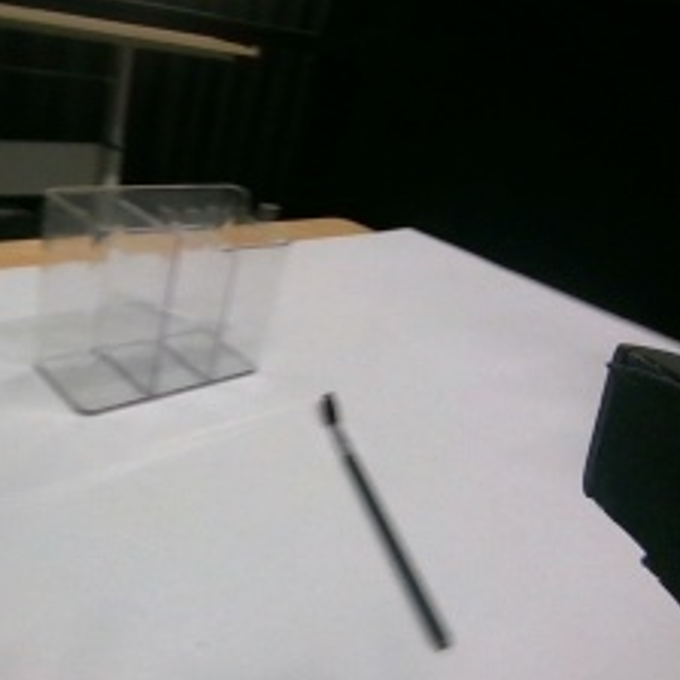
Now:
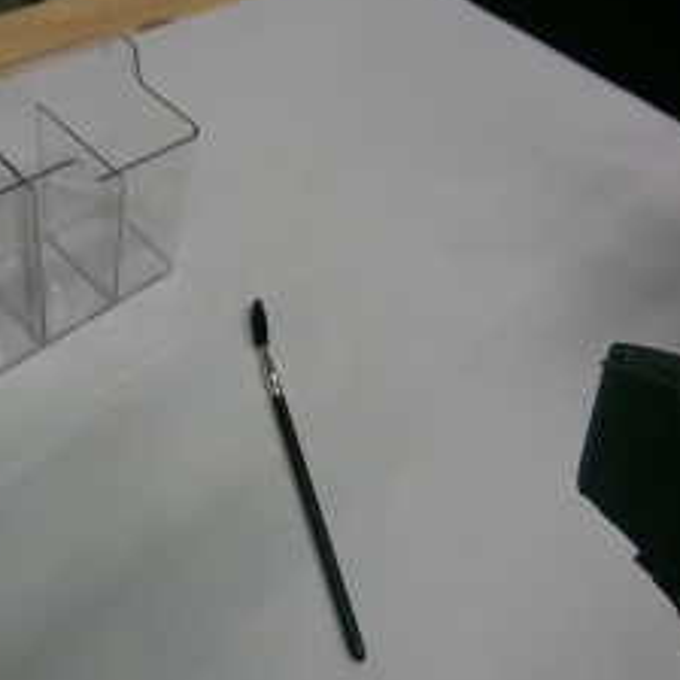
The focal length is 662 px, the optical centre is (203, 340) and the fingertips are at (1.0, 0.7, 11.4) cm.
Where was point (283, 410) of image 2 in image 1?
[355, 465]
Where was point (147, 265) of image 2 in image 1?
[237, 364]
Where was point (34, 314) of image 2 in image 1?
[145, 378]
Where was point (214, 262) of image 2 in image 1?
[290, 374]
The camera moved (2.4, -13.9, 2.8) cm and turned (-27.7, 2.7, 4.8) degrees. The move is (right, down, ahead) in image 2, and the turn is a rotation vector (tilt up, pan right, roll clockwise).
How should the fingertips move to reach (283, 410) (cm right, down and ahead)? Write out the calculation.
Match in image 1: (355, 465)
Lens distortion: small
With the camera's turn undone = (355, 465) rotated by (27.7, -2.7, -4.8) degrees = (322, 126)
Disparity in y = 126 − 410 = -284 px
Pixels from centre = 126 − 340 = -214 px
Depth = (focal length × move down − pixels from centre × move ahead) / disparity = (662 × (-13.9) − (-214) × 2.8) / (-284) = (-9201.8 − (-599.2)) / (-284) = -8602.6 / (-284) = 30.3 cm
Right of the camera = (x − centre x) × depth / focal length = (283 − 203) × 30.3 / 662 = 3.7 cm
Down from the camera = (y − centre y) × depth / focal length = (410 − 340) × 30.3 / 662 = 3.2 cm
From the fingertips = (right, down, depth) − fingertips = (3.7, 3.2, 30.3) − (1.0, 0.7, 11.4) = (2.7, 2.5, 18.9) cm
Would the fingertips close on that exact spot? no
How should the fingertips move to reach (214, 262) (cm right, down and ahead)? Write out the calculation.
Match in image 1: (290, 374)
Lens distortion: small
With the camera's turn undone = (290, 374) rotated by (27.7, -2.7, -4.8) degrees = (253, 29)
Disparity in y = 29 − 262 = -233 px
Pixels from centre = 29 − 340 = -311 px
Depth = (focal length × move down − pixels from centre × move ahead) / disparity = (662 × (-13.9) − (-311) × 2.8) / (-233) = (-9201.8 − (-870.8)) / (-233) = -8331 / (-233) = 35.8 cm
Right of the camera = (x − centre x) × depth / focal length = (214 − 203) × 35.8 / 662 = 0.6 cm
Down from the camera = (y − centre y) × depth / focal length = (262 − 340) × 35.8 / 662 = -4.2 cm
From the fingertips = (right, down, depth) − fingertips = (0.6, -4.2, 35.8) − (1.0, 0.7, 11.4) = (-0.4, -4.9, 24.4) cm
Would the fingertips close on that exact spot? no
